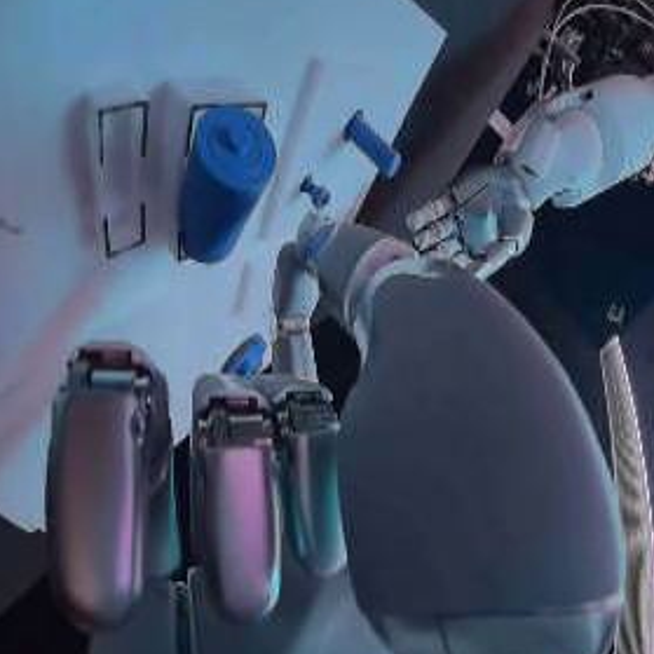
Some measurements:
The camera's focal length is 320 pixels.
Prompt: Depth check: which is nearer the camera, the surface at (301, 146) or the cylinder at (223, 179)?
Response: the cylinder at (223, 179)

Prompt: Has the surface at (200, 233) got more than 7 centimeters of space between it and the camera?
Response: yes

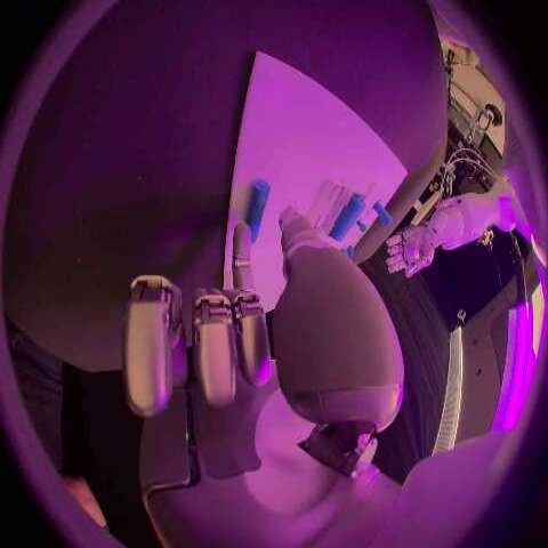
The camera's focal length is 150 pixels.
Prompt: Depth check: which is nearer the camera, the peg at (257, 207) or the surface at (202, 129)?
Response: the surface at (202, 129)

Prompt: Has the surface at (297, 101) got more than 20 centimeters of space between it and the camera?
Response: no

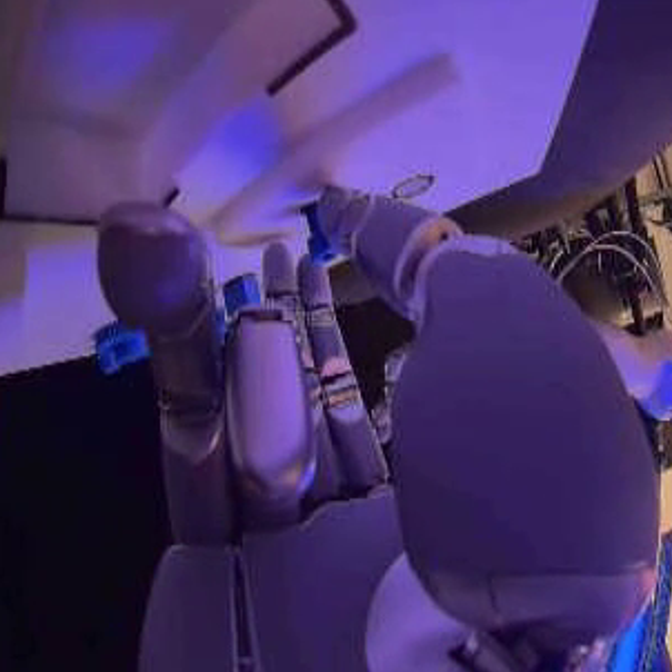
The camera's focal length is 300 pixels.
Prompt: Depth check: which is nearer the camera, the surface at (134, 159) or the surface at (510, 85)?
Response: the surface at (134, 159)

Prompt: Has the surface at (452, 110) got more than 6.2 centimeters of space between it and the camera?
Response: yes

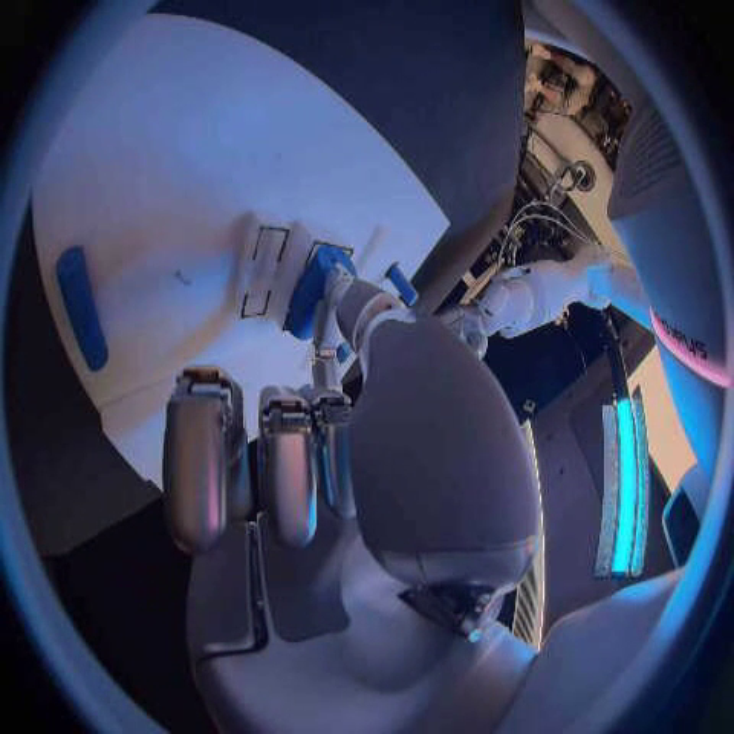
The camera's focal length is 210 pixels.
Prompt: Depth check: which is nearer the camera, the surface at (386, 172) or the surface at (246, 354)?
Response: the surface at (386, 172)

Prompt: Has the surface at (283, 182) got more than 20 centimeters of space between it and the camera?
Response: no

